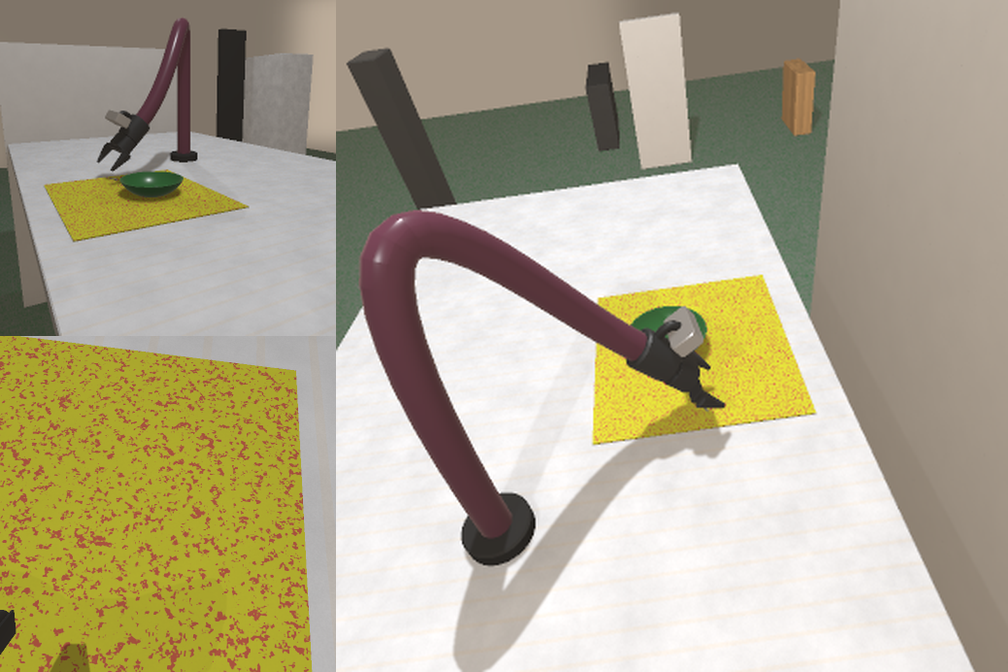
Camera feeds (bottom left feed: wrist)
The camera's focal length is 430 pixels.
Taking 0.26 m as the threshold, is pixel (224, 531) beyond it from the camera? nope
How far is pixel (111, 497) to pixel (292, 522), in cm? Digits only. 7.0
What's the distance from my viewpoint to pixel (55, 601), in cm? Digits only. 14.4
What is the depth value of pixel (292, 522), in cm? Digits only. 16.3
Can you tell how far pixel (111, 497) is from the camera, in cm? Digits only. 16.6
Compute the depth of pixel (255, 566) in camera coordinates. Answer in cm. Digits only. 15.3
